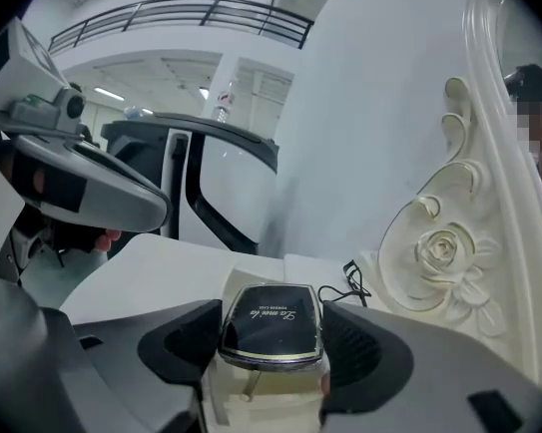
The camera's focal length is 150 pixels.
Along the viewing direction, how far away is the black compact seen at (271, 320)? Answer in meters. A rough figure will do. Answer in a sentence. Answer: From the lens, the black compact seen at (271, 320) is about 0.08 m away.
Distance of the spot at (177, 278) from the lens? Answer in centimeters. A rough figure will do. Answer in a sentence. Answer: Along the camera's viewing axis, the spot at (177, 278) is 21 cm out.
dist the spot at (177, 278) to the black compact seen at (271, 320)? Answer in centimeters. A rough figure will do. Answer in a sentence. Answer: The vector from the spot at (177, 278) to the black compact seen at (271, 320) has a length of 21 cm.
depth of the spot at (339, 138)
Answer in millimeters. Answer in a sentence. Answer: Looking through the camera, the spot at (339, 138) is about 402 mm away.
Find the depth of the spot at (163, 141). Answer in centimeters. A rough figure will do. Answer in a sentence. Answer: Looking through the camera, the spot at (163, 141) is about 37 cm away.
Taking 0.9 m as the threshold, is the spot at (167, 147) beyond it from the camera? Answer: Nope
